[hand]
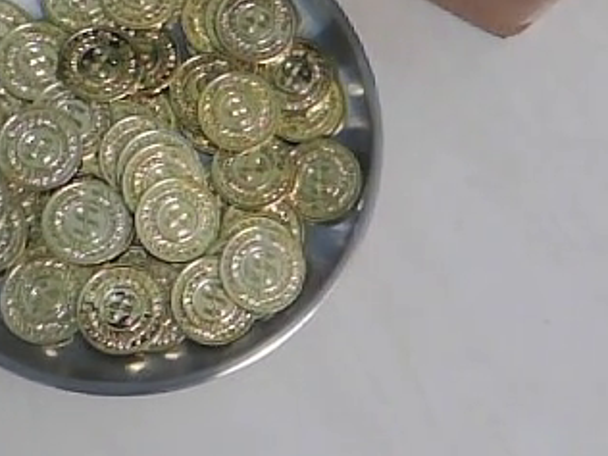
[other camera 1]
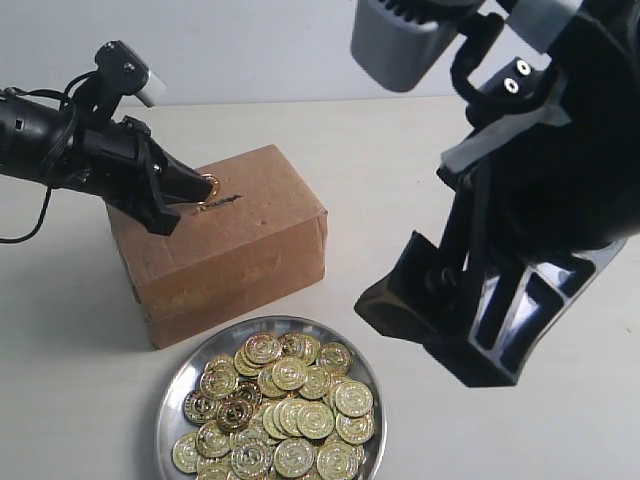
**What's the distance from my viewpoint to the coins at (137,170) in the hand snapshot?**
382 mm

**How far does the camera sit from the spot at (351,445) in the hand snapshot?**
384 mm

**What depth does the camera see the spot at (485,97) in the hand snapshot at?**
411 mm

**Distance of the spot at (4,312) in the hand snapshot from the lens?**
367 mm

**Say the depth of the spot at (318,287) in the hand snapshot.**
381 mm

